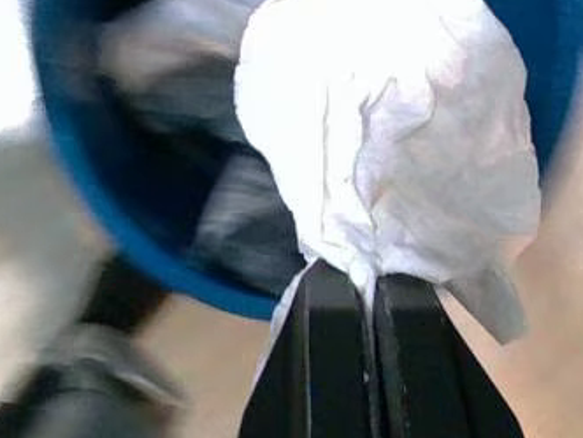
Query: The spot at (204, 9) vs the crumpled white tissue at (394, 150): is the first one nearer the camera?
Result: Nope
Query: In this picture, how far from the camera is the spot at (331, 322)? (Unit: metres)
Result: It's about 0.08 m away.
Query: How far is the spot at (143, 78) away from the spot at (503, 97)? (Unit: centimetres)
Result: I get 39 cm.
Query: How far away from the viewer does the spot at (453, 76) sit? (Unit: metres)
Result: It's 0.10 m away.
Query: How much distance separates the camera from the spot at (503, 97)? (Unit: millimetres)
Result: Maybe 113 mm.
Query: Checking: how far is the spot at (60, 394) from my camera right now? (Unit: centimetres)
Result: Its depth is about 31 cm.
